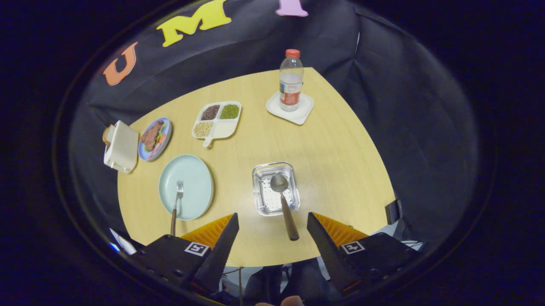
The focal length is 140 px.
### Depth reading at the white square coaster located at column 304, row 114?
15.7 inches

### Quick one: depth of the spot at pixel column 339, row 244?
2.7 inches

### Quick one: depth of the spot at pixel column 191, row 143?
15.1 inches

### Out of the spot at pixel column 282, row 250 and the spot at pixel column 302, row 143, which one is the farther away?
the spot at pixel column 302, row 143

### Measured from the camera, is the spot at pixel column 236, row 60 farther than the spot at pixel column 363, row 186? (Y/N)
Y

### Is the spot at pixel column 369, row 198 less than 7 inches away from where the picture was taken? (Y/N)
N

